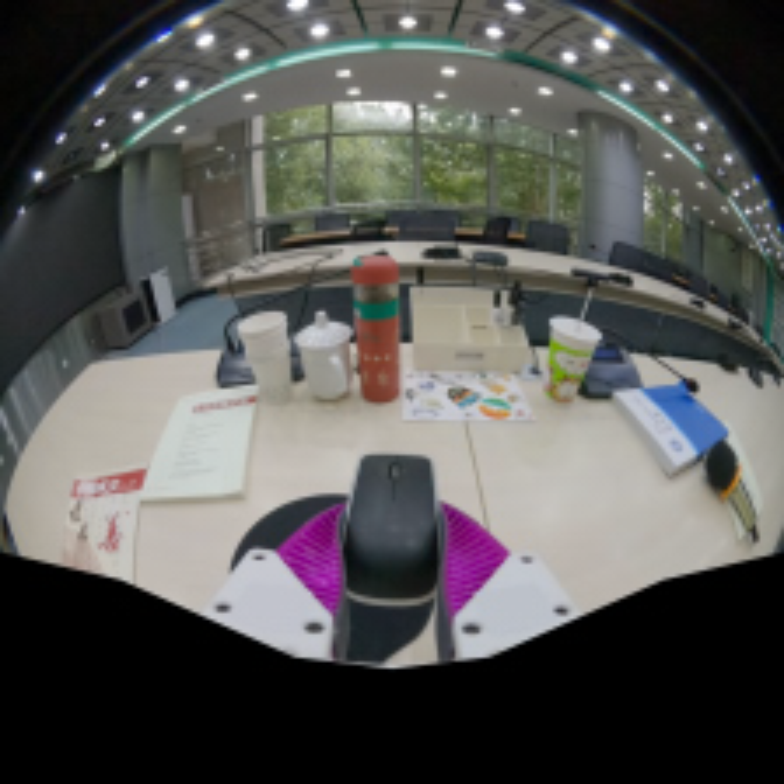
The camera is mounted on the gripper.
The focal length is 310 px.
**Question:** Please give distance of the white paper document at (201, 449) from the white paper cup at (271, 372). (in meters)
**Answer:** 0.169 metres

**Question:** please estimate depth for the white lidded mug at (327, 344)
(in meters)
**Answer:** 0.437 metres

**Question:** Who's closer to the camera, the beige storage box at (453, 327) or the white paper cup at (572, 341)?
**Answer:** the white paper cup

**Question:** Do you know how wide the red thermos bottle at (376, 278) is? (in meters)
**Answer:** 0.055 metres

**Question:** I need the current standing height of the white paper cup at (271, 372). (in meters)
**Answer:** 0.083 metres

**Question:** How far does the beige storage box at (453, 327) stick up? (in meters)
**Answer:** 0.110 metres

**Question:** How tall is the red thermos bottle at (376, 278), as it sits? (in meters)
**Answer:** 0.218 metres

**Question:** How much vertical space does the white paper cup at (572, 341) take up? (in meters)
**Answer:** 0.134 metres

